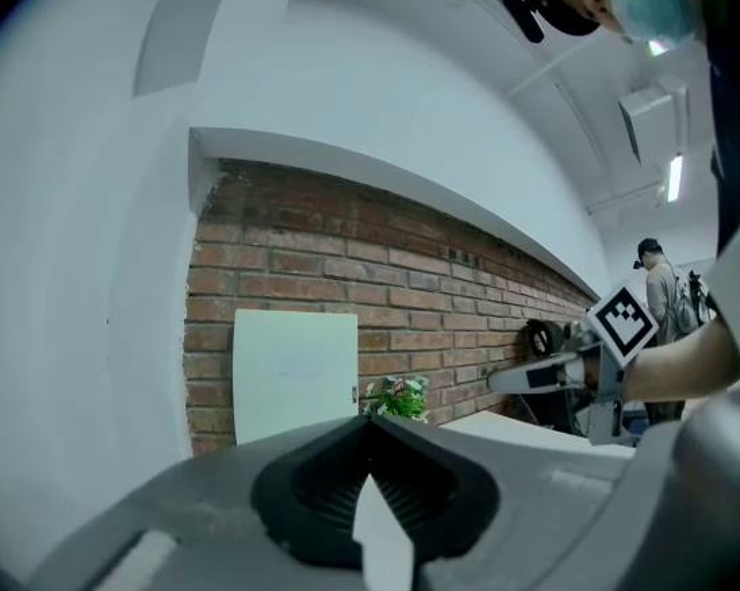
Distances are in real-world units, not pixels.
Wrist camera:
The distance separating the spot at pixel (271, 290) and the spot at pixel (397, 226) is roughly 39.2 cm.
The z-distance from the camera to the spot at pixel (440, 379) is 56.9 cm.
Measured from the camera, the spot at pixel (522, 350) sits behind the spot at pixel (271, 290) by 38.4 cm.
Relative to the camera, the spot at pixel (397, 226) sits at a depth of 59.3 cm.
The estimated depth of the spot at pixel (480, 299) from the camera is 70.7 cm.
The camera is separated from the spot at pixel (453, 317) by 63.1 cm.
